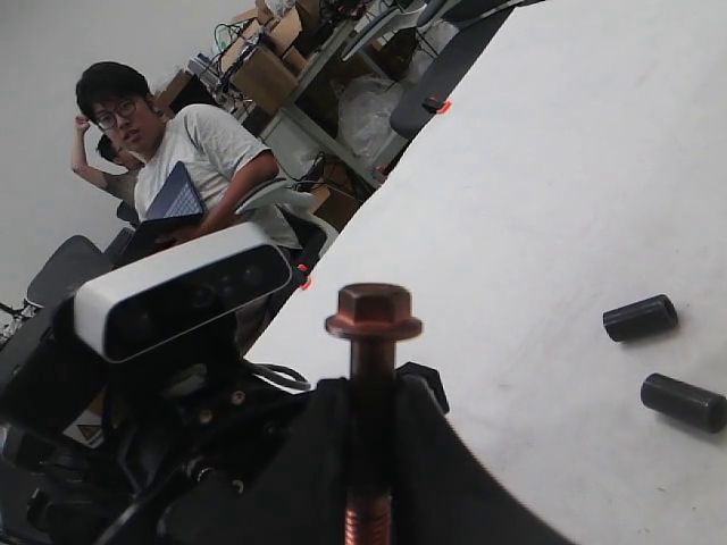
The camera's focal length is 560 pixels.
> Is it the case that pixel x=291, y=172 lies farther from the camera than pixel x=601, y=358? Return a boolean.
true
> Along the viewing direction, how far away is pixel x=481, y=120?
approx. 0.622m
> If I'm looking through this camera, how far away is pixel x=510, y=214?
approx. 0.471m
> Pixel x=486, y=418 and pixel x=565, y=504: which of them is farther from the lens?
pixel x=486, y=418
